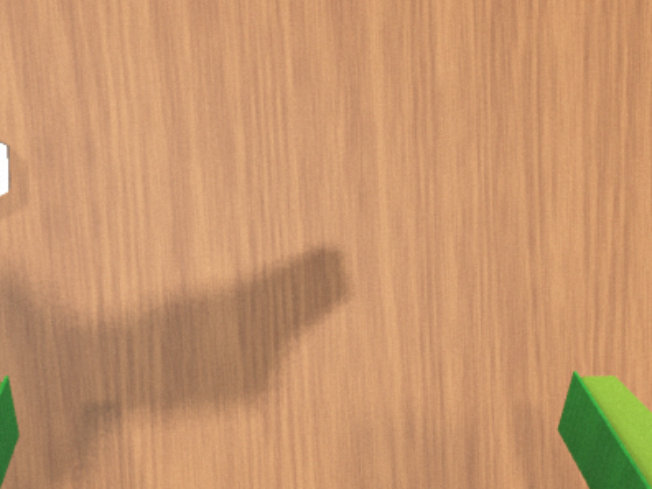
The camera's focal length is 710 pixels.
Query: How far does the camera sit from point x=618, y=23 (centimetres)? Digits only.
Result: 19.9
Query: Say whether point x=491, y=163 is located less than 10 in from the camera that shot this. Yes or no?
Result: yes
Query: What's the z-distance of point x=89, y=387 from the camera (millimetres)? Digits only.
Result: 163
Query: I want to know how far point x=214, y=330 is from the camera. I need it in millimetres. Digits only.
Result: 172
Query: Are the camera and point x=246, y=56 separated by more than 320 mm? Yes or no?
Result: no
